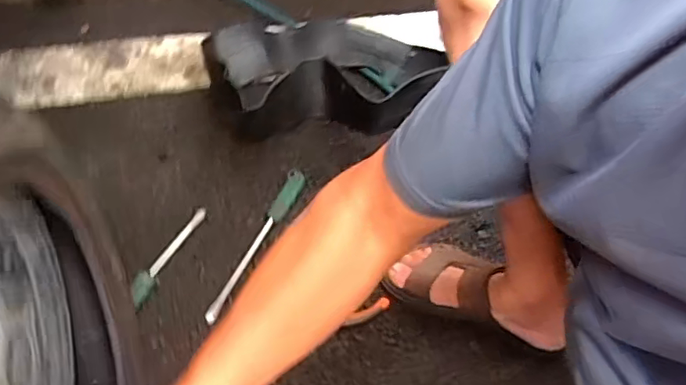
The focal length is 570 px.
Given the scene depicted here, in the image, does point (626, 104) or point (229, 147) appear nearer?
point (626, 104)

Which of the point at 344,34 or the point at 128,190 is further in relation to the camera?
the point at 344,34

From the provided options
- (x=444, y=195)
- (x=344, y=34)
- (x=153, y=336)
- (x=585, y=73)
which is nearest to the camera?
(x=585, y=73)

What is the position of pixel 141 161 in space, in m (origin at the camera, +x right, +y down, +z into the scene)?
(-0.319, -0.049, 0.904)

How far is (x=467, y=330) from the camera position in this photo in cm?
76.2

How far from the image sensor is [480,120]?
0.326 m

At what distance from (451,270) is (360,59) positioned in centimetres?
49.1

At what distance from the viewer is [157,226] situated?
82.6 cm

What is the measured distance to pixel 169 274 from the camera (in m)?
0.782

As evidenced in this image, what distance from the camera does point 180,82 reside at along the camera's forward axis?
102.1 centimetres

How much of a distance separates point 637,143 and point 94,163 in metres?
0.816

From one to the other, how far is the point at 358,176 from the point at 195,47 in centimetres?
75.5

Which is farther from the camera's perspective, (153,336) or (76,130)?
(76,130)

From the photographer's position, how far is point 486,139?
32.8 cm

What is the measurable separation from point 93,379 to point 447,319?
17.52 inches

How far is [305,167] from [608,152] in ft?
2.255

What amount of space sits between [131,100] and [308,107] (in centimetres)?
30.6

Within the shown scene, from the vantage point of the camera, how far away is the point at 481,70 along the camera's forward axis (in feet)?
1.060

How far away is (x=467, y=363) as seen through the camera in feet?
2.425

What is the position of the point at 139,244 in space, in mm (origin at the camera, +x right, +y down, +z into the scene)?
(-285, 73, 802)

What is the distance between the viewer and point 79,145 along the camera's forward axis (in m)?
0.898

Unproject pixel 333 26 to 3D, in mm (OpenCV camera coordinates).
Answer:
(-18, -325, 1115)

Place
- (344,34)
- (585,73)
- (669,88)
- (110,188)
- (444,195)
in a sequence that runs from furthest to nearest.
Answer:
(344,34), (110,188), (444,195), (585,73), (669,88)
